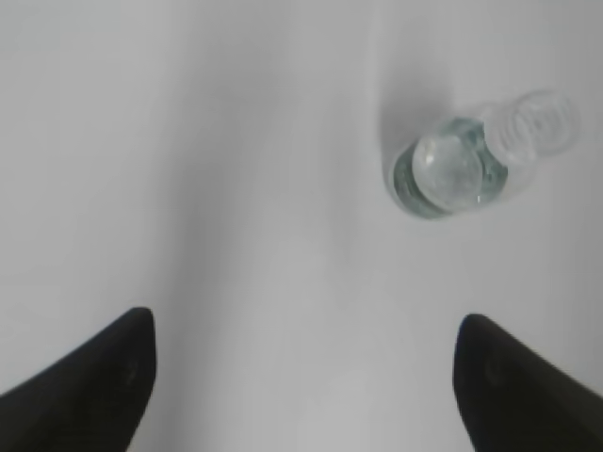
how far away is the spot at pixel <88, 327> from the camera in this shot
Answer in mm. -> Its depth is about 347 millimetres.
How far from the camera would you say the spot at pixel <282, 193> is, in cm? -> About 36.7 centimetres from the camera.
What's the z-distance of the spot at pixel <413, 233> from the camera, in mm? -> Estimated at 362 millimetres.
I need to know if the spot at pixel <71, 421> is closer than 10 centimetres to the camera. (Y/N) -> Y
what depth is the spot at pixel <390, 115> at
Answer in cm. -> Depth: 38.1 centimetres.
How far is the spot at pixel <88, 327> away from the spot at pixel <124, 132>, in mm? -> It's about 154 millimetres.
